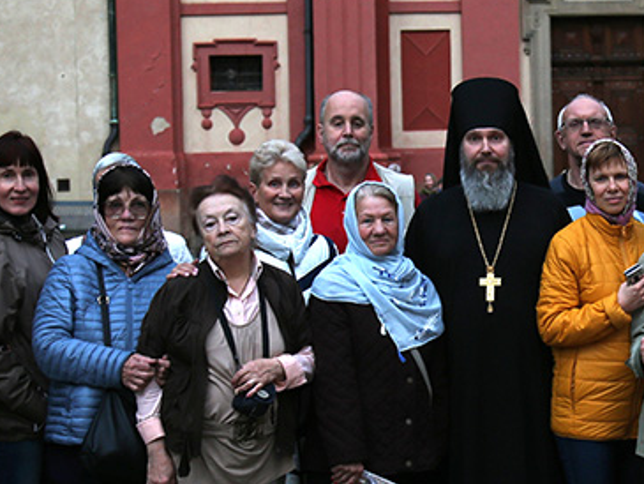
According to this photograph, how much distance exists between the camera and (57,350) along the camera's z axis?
5.93 meters

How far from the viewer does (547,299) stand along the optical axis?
6.10 meters

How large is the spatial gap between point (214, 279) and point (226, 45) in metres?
18.9

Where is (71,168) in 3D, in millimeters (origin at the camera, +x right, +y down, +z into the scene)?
(-3572, -1050, 24817)

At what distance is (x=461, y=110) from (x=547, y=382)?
3.65ft

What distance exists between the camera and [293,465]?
6.13m

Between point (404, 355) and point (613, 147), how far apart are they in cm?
108

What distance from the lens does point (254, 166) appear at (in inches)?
259

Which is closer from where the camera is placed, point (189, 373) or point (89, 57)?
point (189, 373)

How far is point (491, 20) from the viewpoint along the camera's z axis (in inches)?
954

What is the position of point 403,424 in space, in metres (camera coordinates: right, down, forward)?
(0.29, 0.66, 6.08)

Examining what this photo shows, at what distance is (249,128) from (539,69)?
4.30 m

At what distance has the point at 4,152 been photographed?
20.6 feet

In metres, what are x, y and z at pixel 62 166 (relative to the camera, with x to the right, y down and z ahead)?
(-3.69, -1.07, 24.78)

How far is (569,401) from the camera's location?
614 centimetres

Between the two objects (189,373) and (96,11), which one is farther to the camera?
(96,11)

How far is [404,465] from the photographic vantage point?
238 inches

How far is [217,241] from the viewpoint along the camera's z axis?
5.89m

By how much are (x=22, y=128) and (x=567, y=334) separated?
19.2 metres

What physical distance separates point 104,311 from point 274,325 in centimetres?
59
